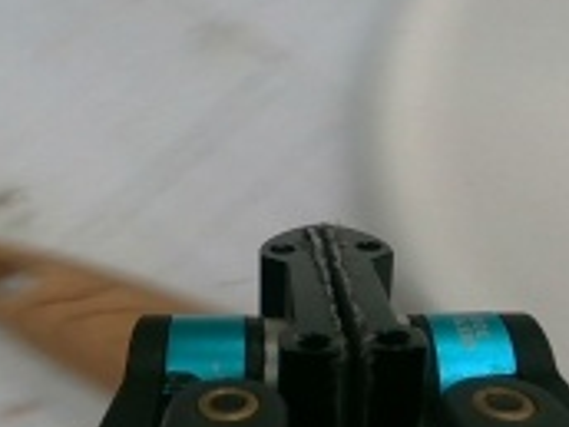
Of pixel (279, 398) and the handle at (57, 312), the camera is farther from the handle at (57, 312).
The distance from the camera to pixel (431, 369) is 7.9 cm.
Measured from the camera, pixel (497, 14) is 16.4 cm away.
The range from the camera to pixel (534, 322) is 8.2 cm.
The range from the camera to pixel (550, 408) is 6.9 cm.
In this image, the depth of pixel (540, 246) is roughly 13.1 cm.
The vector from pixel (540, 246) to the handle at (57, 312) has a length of 9.9 cm.
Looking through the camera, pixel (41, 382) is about 15.0 cm away.
